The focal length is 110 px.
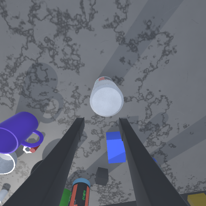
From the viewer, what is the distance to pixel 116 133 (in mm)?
332

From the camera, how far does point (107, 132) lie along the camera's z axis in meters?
0.340

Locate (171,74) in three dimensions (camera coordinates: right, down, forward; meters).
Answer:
(0.177, -0.075, 0.293)

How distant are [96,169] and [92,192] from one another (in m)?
0.110

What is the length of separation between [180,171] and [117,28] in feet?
1.624

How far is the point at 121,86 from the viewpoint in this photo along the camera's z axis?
0.301 meters

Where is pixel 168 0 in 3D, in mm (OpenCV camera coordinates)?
(142, -221, 244)

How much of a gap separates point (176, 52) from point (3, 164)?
1.945ft

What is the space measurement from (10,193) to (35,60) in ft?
1.603

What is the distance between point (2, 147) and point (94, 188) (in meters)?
0.328

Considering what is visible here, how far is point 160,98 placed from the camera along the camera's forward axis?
1.027ft

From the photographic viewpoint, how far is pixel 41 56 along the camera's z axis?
0.900ft

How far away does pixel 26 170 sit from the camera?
385 millimetres

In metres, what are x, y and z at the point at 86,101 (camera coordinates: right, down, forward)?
(-0.044, -0.006, 0.312)

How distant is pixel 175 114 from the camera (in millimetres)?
330

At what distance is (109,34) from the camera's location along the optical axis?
0.860ft

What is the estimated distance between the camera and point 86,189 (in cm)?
37.2
